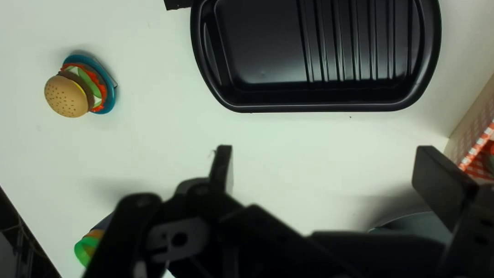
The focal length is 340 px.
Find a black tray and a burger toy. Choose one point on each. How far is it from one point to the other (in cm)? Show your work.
Black tray: pixel (259, 45), depth ≈ 39.4 cm
Burger toy: pixel (70, 94), depth ≈ 47.5 cm
Difference across the image ≈ 27.2 cm
Depth difference = 47.5 − 39.4 = 8.1 cm
Distance = √(difference across the image² + depth difference²) = √(27.2² + 8.1²) = 28.4 cm
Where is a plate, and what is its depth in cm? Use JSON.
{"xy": [414, 225], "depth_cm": 43.3}
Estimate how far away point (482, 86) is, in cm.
33.3
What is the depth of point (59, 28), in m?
0.493
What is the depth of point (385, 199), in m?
0.442
